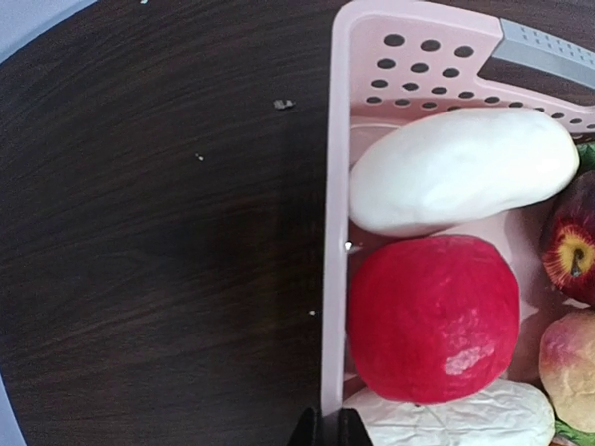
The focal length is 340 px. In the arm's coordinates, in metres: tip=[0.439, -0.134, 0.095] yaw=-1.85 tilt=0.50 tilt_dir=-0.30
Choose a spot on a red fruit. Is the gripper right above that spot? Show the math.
Red fruit: pixel (434, 319)
Where the gripper would land: (330, 422)
Offset right in the picture ~ 0.034 m
Offset up in the picture ~ 0.031 m
Picture right, in the arm's axes = (cos(yaw), sin(yaw)) = (cos(-1.85), sin(-1.85)) = (-0.276, -0.961)
Picture up, in the arm's axes = (-sin(yaw), cos(yaw)) = (0.961, -0.276)
Move = offset right * picture right + offset up * picture up = 0.034 * (-0.276, -0.961) + 0.031 * (0.961, -0.276) = (0.020, -0.041) m
Target = tip + move = (0.439, -0.134) + (0.020, -0.041) = (0.459, -0.175) m
Distance to move = sqrt(0.020**2 + (-0.041)**2) = 0.046 m
Lined up (within 0.02 m)? 0.046 >= 0.02, so no
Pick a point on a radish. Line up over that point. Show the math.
Radish: pixel (463, 169)
Where the gripper would land: (330, 422)
Offset right in the picture ~ 0.051 m
Offset up in the picture ~ 0.085 m
Picture right, in the arm's axes = (cos(yaw), sin(yaw)) = (cos(-1.85), sin(-1.85)) = (-0.276, -0.961)
Picture up, in the arm's axes = (-sin(yaw), cos(yaw)) = (0.961, -0.276)
Move = offset right * picture right + offset up * picture up = 0.051 * (-0.276, -0.961) + 0.085 * (0.961, -0.276) = (0.068, -0.072) m
Target = tip + move = (0.439, -0.134) + (0.068, -0.072) = (0.507, -0.206) m
Distance to move = sqrt(0.068**2 + (-0.072)**2) = 0.099 m
Lined up to begin with (within 0.02 m)? 0.099 >= 0.02, so no
